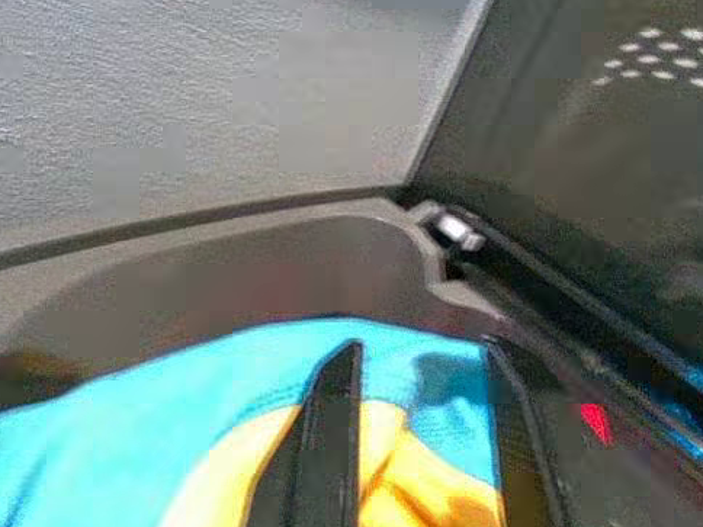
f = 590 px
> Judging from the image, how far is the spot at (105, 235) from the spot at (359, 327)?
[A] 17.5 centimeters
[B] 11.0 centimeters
A
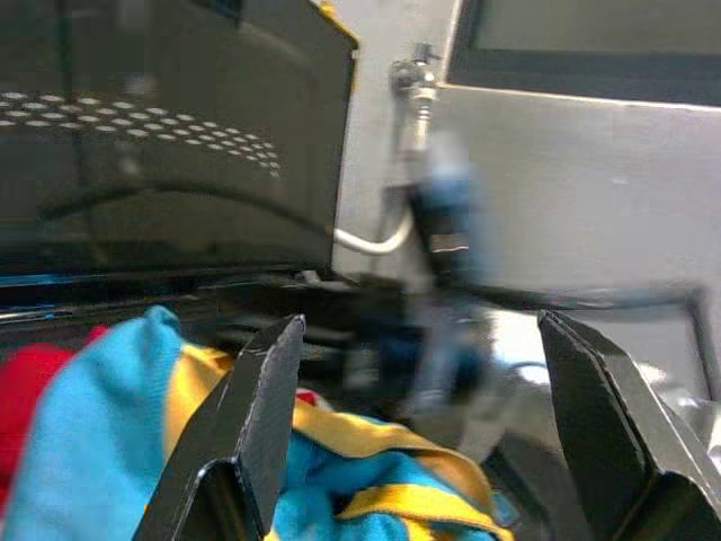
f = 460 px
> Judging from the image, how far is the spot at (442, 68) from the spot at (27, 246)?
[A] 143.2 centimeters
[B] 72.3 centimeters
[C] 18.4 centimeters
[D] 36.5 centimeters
B
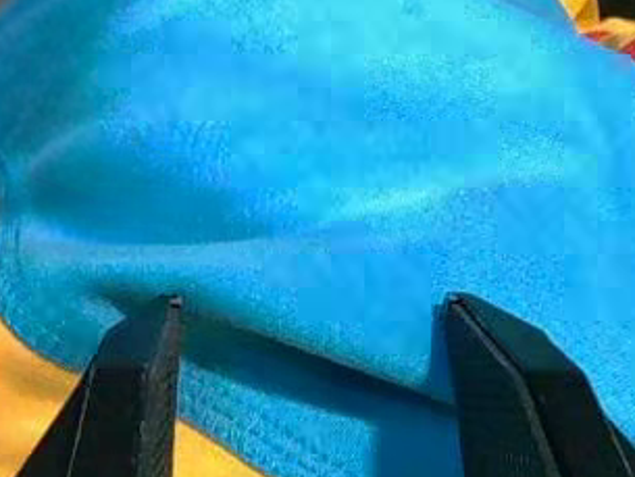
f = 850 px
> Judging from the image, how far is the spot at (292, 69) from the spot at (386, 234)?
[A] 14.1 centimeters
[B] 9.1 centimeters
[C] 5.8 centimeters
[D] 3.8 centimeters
D
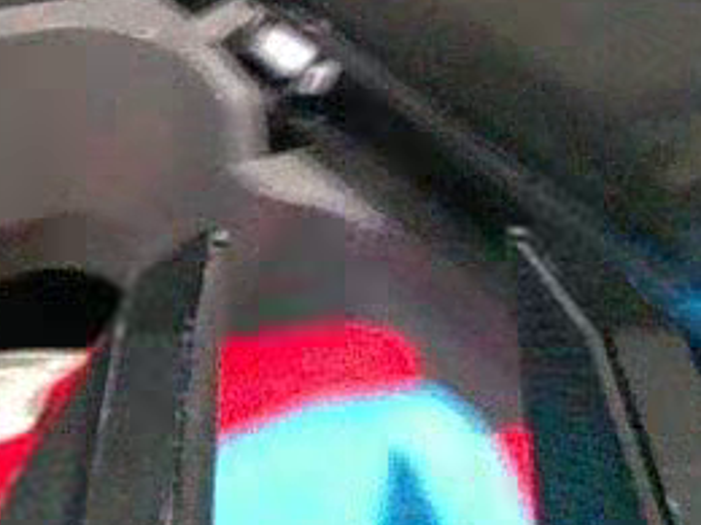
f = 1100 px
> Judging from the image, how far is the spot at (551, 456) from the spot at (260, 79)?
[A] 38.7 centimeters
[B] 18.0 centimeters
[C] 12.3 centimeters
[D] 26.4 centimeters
D
